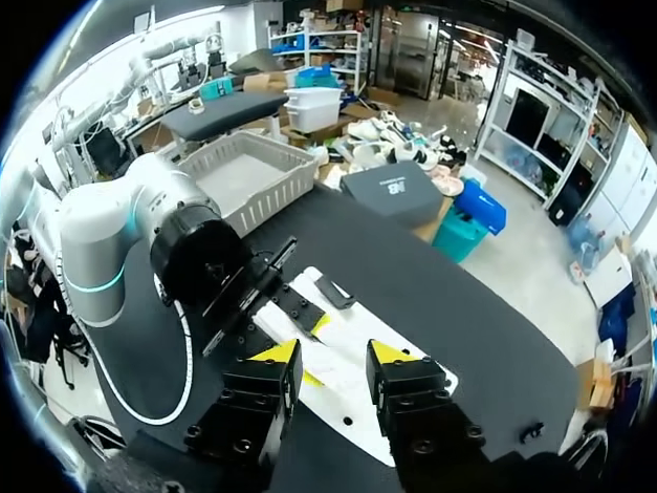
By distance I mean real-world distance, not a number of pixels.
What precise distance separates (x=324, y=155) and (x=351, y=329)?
0.88 meters

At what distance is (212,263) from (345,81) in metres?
3.80

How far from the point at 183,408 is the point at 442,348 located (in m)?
0.41

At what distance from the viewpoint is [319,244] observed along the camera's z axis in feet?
1.31

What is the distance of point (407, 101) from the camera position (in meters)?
3.76

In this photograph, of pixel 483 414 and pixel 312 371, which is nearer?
pixel 312 371

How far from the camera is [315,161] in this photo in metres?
0.44

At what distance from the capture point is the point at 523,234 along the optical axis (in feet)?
4.90

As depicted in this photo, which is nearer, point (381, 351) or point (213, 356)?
point (381, 351)

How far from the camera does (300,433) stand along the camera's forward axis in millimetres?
208

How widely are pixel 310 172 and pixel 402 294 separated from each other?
310 mm

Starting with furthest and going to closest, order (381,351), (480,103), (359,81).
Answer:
(480,103)
(359,81)
(381,351)

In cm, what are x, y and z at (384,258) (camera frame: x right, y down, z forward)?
(9.8, 2.1, 38.0)

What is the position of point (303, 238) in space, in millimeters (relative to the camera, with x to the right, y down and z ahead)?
(-47, -15, 409)

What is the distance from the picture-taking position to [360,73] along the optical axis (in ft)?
8.65

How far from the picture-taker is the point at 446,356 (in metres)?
0.27

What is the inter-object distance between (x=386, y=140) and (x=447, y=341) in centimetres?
100.6

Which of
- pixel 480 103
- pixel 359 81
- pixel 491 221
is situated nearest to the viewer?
pixel 491 221

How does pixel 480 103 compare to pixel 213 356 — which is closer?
pixel 213 356

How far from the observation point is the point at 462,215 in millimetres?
1129

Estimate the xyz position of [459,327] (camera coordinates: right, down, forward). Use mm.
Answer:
(212, 129, 295)

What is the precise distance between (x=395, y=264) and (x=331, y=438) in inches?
11.63

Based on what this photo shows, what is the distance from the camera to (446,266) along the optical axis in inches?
14.48
